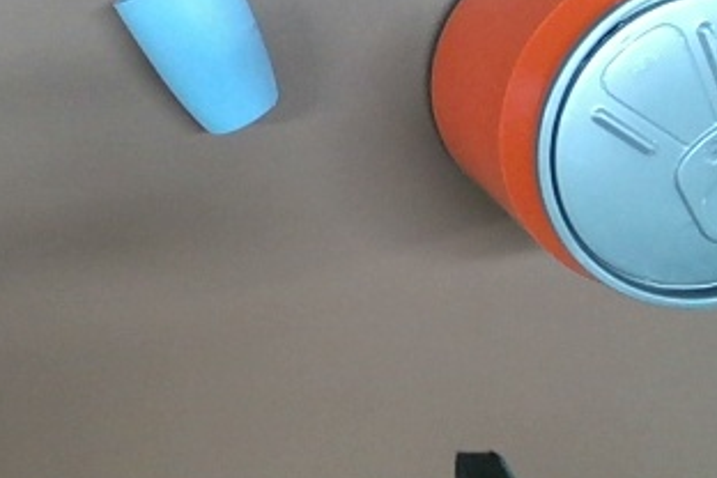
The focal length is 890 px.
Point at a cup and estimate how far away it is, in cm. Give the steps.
Location: (189, 14)
Edges: (156, 70), (255, 21)
Size in the image = √((255 − 156)² + (70 − 21)²) = 110 px
True size ≈ 7.0 cm
Depth = focal length × true size ÷ size in the image = 890 × 7.0 ÷ 110 = 56.6 cm
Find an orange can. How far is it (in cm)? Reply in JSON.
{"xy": [665, 106], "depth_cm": 40.6}
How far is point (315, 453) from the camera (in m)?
0.682
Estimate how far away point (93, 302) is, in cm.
65.0
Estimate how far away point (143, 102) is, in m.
0.614
